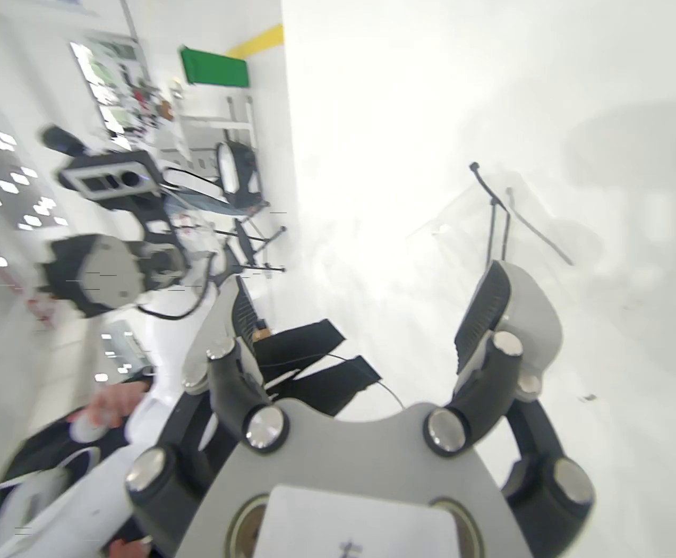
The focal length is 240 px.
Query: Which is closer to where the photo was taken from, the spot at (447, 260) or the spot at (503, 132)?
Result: The nearer one is the spot at (503, 132).
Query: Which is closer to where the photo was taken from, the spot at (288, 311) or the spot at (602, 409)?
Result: The nearer one is the spot at (602, 409).
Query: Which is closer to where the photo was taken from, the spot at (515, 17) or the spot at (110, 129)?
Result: The nearer one is the spot at (515, 17).
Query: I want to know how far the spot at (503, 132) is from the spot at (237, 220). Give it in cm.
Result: About 280 cm apart.
